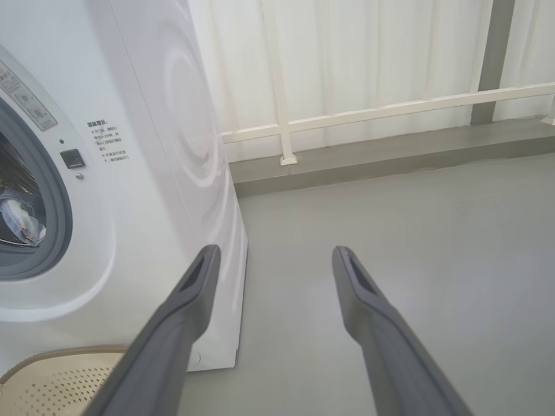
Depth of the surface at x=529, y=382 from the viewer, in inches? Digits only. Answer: 18.5
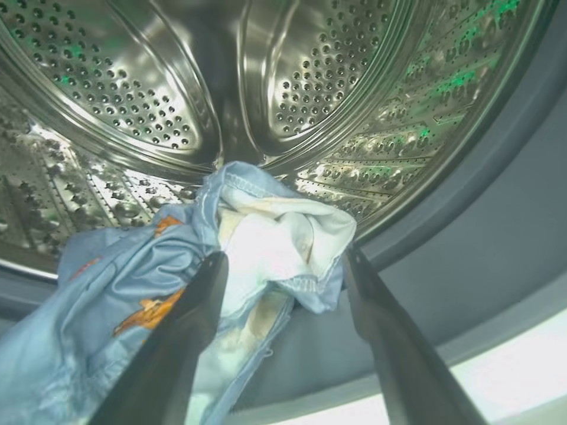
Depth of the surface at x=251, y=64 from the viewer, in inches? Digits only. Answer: 14.2
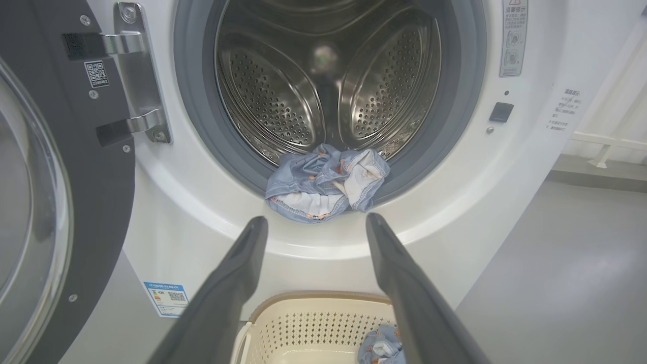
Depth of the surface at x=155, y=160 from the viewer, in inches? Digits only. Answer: 12.0
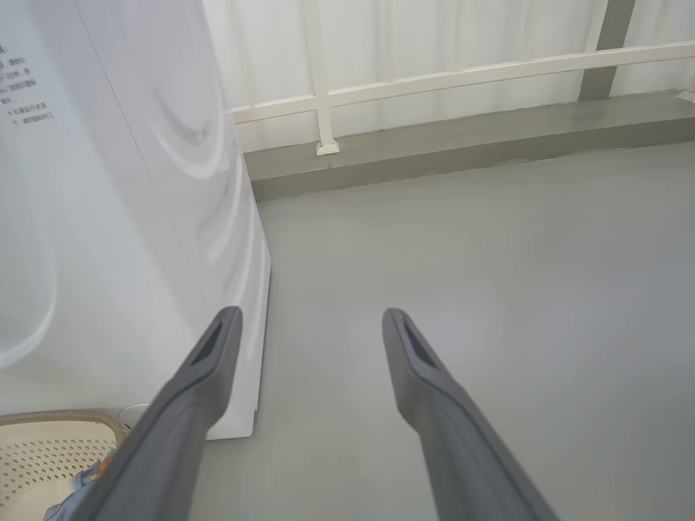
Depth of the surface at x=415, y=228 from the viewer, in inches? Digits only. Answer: 36.5
